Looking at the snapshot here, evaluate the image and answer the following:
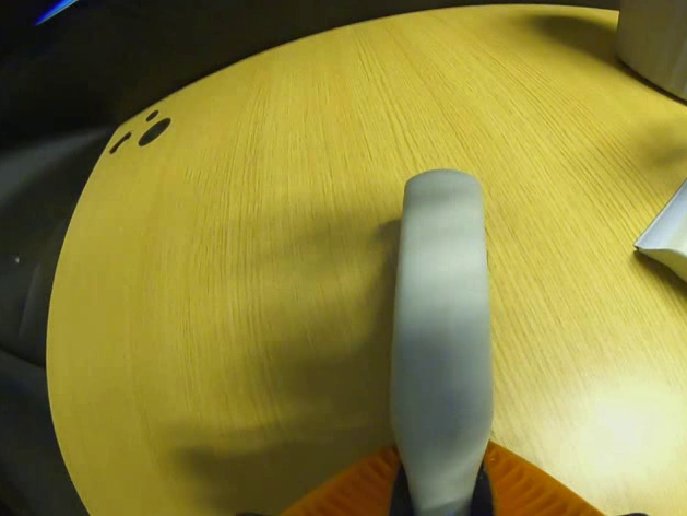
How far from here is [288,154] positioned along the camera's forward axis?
22.0 cm

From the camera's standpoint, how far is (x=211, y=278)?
19.2 cm

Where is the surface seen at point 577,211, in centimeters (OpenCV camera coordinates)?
(11.5, -3.0, 14.6)

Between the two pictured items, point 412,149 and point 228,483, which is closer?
point 228,483

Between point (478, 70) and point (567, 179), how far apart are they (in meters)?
0.135

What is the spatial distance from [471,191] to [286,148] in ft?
0.465

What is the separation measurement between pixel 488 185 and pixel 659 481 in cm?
19.1

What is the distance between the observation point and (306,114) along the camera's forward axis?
24.0cm

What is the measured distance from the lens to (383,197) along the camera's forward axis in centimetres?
18.2

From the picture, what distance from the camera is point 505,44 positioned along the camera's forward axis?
0.769ft

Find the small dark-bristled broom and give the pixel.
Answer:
(441, 324)

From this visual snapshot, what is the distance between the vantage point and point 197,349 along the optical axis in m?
0.176

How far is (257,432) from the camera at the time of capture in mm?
147

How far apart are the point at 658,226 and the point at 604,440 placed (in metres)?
0.127

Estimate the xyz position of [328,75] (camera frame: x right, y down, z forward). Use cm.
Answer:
(-2.4, -17.6, 26.4)

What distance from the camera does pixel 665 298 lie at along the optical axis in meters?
0.111

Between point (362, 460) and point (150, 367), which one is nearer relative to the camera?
point (362, 460)
